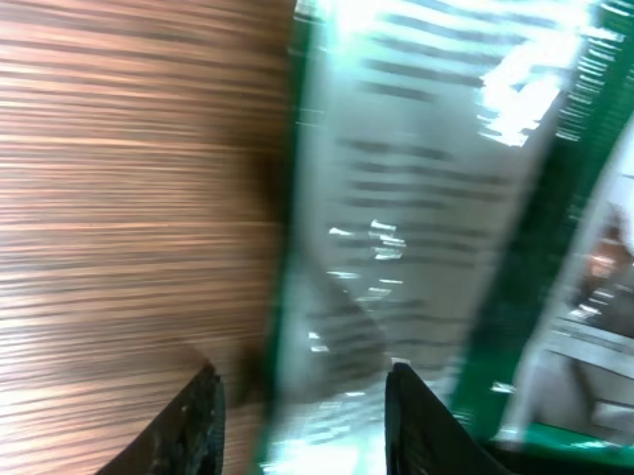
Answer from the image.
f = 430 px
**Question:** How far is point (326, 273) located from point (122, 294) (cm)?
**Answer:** 4.2 centimetres.

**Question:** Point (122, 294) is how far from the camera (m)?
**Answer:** 0.081 metres.

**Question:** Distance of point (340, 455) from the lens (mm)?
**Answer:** 117 millimetres.

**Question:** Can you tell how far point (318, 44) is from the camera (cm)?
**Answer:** 7.6 centimetres.

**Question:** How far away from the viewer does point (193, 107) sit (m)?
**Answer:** 0.073 metres.

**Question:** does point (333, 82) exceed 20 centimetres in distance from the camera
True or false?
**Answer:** False.

